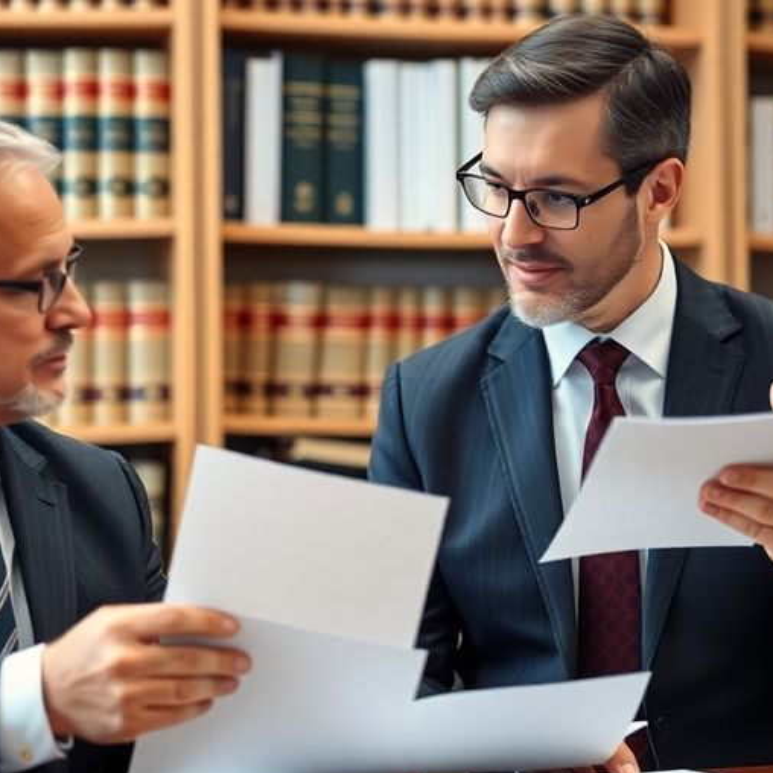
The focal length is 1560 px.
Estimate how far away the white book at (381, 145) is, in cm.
307.0
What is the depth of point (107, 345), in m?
2.99
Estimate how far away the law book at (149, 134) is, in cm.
297.3
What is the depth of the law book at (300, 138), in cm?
305.1
